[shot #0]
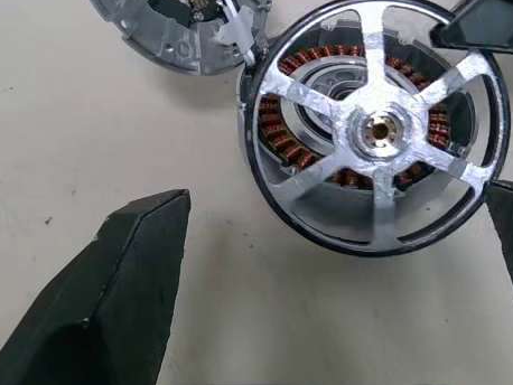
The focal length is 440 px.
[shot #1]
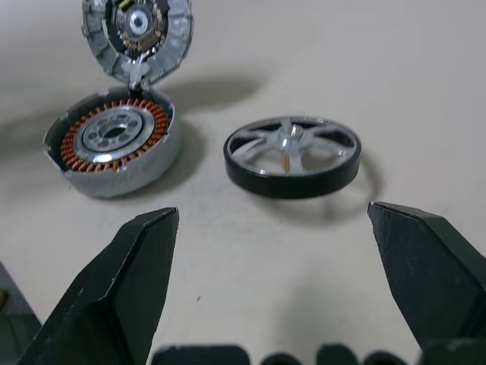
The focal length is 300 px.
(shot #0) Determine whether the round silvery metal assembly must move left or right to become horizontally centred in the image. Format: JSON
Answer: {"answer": "left"}
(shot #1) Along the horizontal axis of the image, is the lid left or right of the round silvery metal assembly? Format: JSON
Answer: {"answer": "left"}
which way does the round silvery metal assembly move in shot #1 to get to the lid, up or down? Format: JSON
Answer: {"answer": "up"}
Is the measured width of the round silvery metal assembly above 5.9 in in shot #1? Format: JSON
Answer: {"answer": false}
